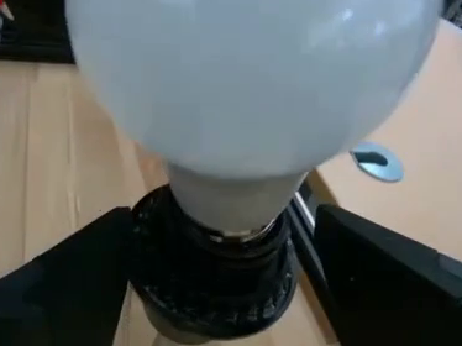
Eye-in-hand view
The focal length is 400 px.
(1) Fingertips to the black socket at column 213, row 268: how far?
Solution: 0.015 m
